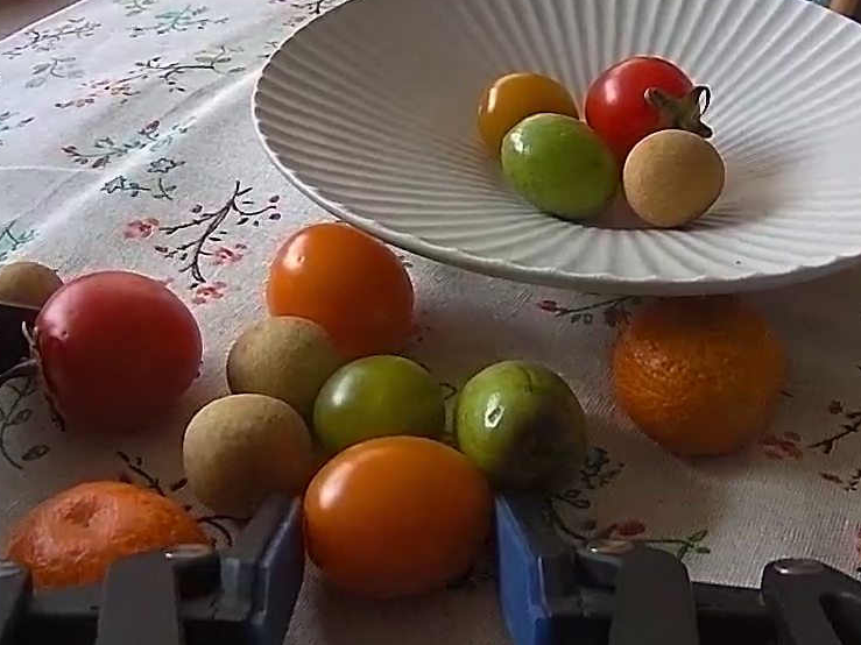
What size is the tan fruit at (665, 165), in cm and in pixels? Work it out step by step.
Real size: about 2.5 cm
Opposite edges: (647, 137), (697, 217)
Size in pixels = sqrt((697 - 647)^2 + (217 - 137)^2) = 94 px
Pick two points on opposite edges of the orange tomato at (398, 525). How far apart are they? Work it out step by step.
Real size: about 2.7 cm
Opposite edges: (398, 437), (398, 597)
Size in pixels = 597 - 437 = 160 px
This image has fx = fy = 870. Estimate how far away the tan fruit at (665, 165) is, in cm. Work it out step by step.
Distance = focal length * real size / size in pixels = 870 * 2.5 / 94 = 23.1 cm
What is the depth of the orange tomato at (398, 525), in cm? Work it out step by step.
Distance = focal length * real size / size in pixels = 870 * 2.7 / 160 = 14.7 cm
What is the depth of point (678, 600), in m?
0.08
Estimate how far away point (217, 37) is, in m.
0.39
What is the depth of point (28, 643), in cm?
8.2
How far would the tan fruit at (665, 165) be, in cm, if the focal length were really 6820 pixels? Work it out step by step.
Distance = focal length * real size / size in pixels = 6820 * 2.5 / 94 = 181.4 cm
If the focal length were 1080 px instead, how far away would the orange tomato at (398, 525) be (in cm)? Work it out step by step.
Distance = focal length * real size / size in pixels = 1080 * 2.7 / 160 = 18.2 cm
